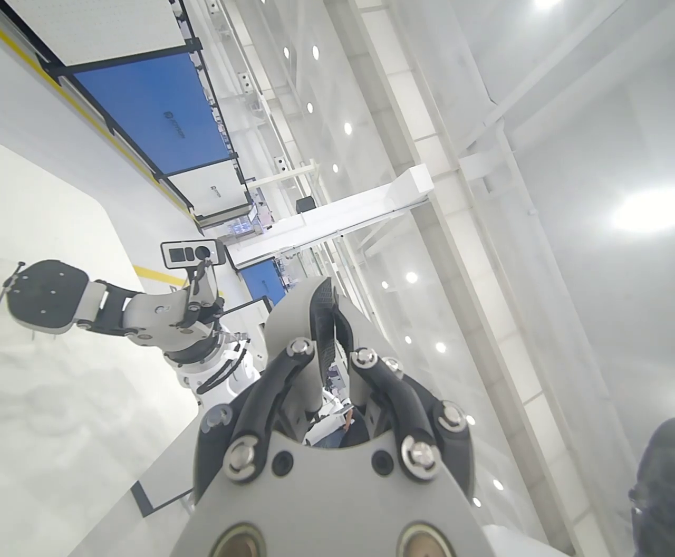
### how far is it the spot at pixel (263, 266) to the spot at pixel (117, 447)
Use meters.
4.38

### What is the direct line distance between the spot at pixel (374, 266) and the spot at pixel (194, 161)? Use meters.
3.51

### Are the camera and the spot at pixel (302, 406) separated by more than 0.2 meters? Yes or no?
No.

